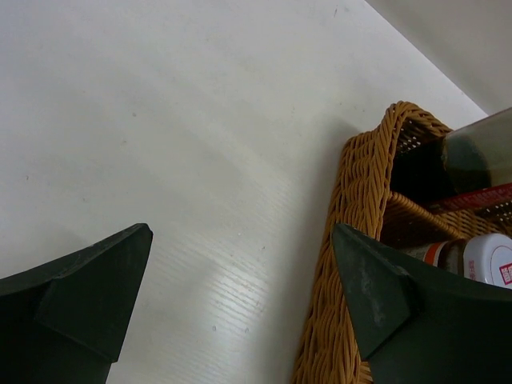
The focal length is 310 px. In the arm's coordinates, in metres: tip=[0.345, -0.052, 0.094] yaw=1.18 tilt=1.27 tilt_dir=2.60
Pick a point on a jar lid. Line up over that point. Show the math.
Jar lid: at (488, 252)
Where the gripper would land: (192, 256)
Gap right in the image ≈ 0.160 m
Gap up in the image ≈ -0.001 m
Image right, in the arm's axes = (cos(yaw), sin(yaw)) = (cos(1.18), sin(1.18)) = (0.381, 0.925)
Image up, in the arm's axes = (-sin(yaw), cos(yaw)) = (-0.925, 0.381)
Move = gap right × image right + gap up × image up = 0.160 × (0.381, 0.925) + (-0.001) × (-0.925, 0.381) = (0.062, 0.148) m
Goal = tip + move = (0.345, -0.052) + (0.062, 0.148) = (0.407, 0.096) m
Length of the move = √(0.062² + 0.148²) = 0.160 m
Lined up before the move (within 0.02 m)? 0.160 ≥ 0.02, so no
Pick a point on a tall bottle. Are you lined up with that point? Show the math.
Tall bottle: at (459, 171)
Where the gripper would land: (192, 256)
Gap right in the image ≈ 0.171 m
Gap up in the image ≈ 0.061 m
Image right, in the arm's axes = (cos(yaw), sin(yaw)) = (cos(1.18), sin(1.18)) = (0.381, 0.925)
Image up, in the arm's axes = (-sin(yaw), cos(yaw)) = (-0.925, 0.381)
Move = gap right × image right + gap up × image up = 0.171 × (0.381, 0.925) + 0.061 × (-0.925, 0.381) = (0.009, 0.181) m
Goal = tip + move = (0.345, -0.052) + (0.009, 0.181) = (0.354, 0.129) m
Length of the move = √(0.009² + 0.181²) = 0.181 m
Lined up (within 0.02 m)? 0.181 ≥ 0.02, so no
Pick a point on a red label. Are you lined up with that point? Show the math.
Red label: at (494, 195)
Where the gripper would land: (192, 256)
Gap right in the image ≈ 0.185 m
Gap up in the image ≈ 0.041 m
Image right, in the arm's axes = (cos(yaw), sin(yaw)) = (cos(1.18), sin(1.18)) = (0.381, 0.925)
Image up, in the arm's axes = (-sin(yaw), cos(yaw)) = (-0.925, 0.381)
Move = gap right × image right + gap up × image up = 0.185 × (0.381, 0.925) + 0.041 × (-0.925, 0.381) = (0.033, 0.187) m
Goal = tip + move = (0.345, -0.052) + (0.033, 0.187) = (0.378, 0.135) m
Length of the move = √(0.033² + 0.187²) = 0.190 m
Lined up (within 0.02 m)? 0.190 ≥ 0.02, so no
